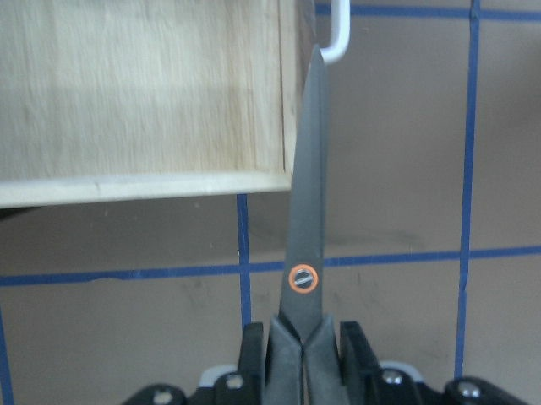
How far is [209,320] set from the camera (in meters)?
0.399

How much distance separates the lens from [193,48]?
255 mm

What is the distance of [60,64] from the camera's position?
23.5cm

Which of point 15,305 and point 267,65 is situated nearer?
point 267,65

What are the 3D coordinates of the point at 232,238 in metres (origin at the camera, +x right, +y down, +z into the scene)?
(-0.039, 0.034, 0.390)

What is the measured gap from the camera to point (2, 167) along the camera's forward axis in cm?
23.6

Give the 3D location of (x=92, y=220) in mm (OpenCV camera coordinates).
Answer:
(-169, 16, 371)

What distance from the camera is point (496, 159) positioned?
41.2 centimetres

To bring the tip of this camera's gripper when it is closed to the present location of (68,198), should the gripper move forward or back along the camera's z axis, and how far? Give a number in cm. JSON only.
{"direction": "forward", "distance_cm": 4.4}

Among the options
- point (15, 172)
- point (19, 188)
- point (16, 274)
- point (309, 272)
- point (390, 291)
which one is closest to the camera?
point (309, 272)

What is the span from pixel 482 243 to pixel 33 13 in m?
0.444

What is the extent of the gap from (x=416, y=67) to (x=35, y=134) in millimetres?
336

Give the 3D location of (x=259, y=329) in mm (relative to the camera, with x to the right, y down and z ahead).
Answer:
(-4, 48, 150)

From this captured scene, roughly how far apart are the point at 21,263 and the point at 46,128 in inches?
7.54

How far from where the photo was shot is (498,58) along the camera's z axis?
396mm

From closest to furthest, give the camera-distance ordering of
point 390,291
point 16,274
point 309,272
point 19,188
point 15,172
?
point 309,272, point 19,188, point 15,172, point 16,274, point 390,291

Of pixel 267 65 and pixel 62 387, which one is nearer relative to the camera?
pixel 267 65

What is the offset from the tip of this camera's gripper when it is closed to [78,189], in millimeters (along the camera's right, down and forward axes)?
(-113, -65, 44)

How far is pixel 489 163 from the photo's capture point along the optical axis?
411mm

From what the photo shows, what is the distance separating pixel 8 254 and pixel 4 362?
10.9 centimetres

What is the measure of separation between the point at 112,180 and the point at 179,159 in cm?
5.8

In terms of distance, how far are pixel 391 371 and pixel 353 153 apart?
29.9 cm

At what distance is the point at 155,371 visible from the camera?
400 mm

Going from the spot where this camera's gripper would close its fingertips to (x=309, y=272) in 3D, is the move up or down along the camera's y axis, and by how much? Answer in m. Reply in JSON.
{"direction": "up", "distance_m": 0.033}

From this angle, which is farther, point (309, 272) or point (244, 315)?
point (244, 315)

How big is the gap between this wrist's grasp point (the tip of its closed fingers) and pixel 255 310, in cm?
25.0

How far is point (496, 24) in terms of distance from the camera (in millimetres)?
390
